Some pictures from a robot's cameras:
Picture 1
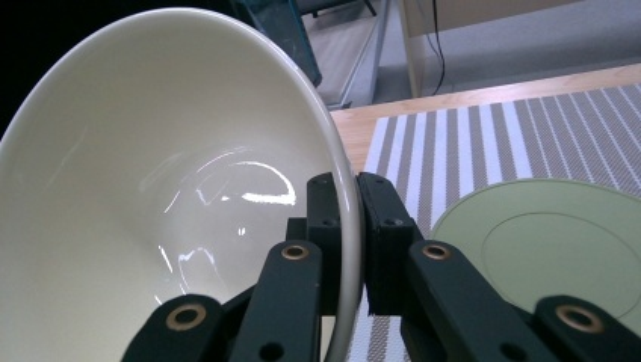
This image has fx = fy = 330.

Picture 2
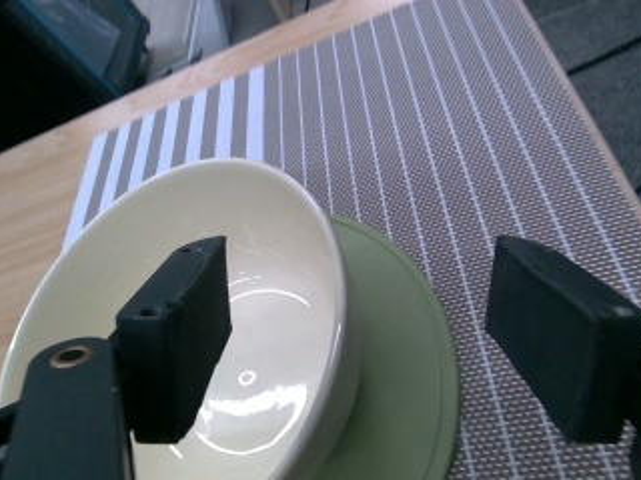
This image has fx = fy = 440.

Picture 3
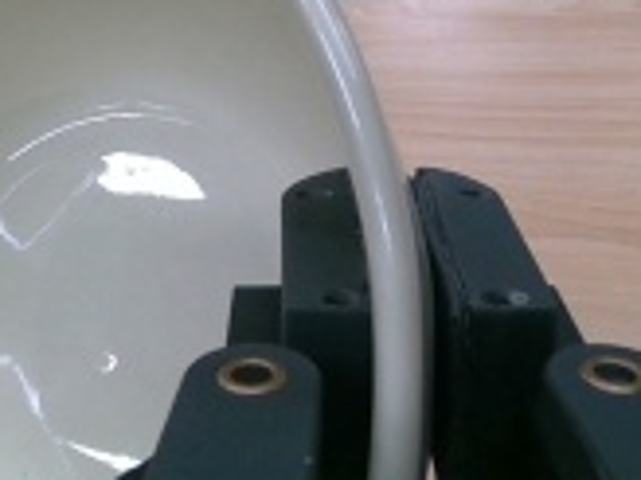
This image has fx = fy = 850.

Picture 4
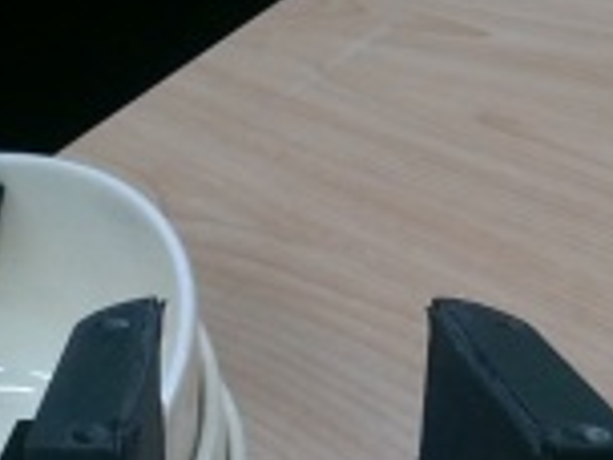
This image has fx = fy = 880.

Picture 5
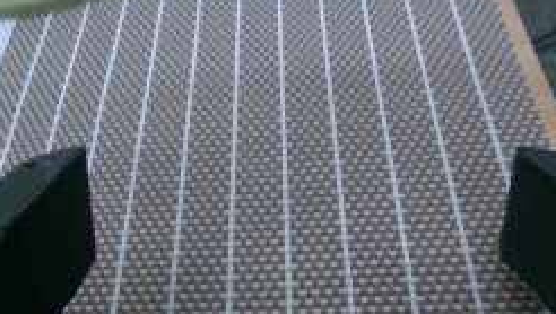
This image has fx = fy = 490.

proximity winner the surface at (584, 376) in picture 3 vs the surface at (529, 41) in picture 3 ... surface at (584, 376) in picture 3
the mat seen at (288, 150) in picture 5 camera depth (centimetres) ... 12.5
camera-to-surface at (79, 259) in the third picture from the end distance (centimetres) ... 16.9
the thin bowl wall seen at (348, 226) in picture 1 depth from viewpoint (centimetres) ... 7.7
